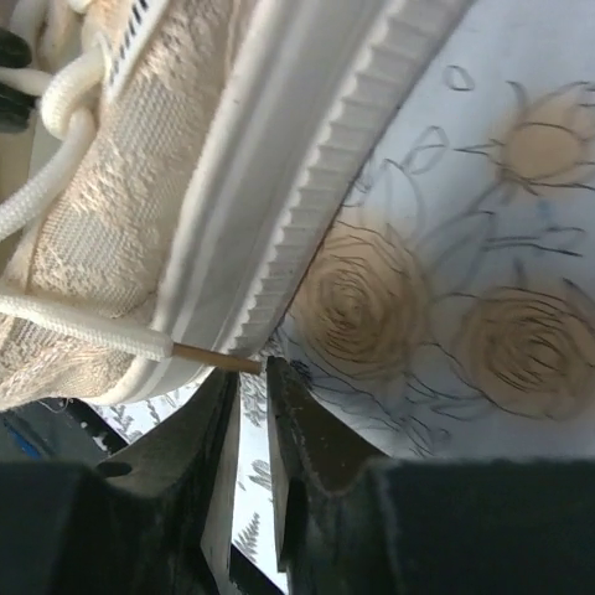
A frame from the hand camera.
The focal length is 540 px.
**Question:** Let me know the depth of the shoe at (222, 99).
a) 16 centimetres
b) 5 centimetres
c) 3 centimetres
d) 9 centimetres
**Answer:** d

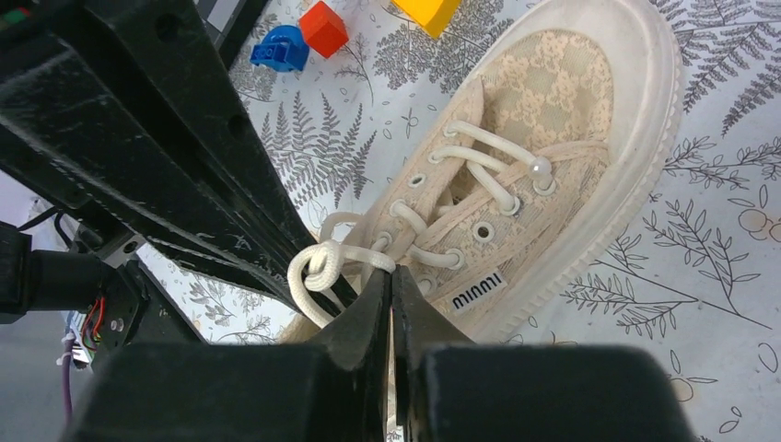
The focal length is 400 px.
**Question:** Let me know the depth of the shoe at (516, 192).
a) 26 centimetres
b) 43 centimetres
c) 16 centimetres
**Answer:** c

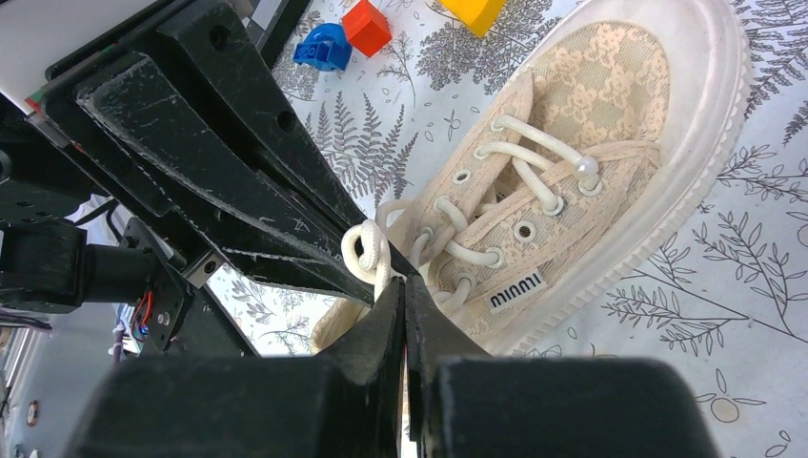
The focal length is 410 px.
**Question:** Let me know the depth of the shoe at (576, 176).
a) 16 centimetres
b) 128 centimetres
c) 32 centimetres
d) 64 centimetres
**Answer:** a

